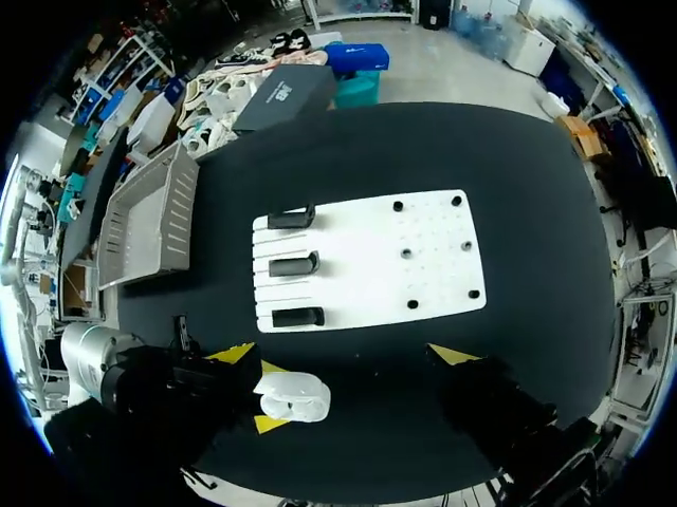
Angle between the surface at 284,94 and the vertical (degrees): 85
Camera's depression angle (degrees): 75
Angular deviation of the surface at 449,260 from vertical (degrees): 89
